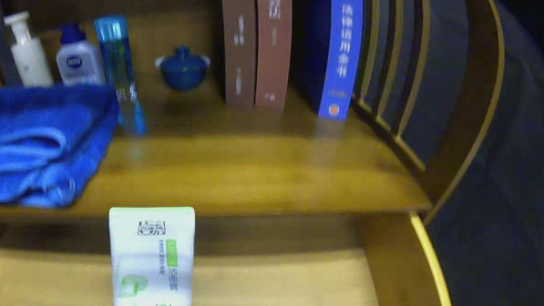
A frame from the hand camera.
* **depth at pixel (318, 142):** 0.335 m
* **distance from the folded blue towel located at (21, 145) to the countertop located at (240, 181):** 0.196 m
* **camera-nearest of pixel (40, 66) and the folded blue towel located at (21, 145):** The folded blue towel located at (21, 145)
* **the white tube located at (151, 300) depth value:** 0.106 m
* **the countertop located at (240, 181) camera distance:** 0.257 m
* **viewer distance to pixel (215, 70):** 0.478 m
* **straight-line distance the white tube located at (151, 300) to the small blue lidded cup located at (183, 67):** 0.337 m
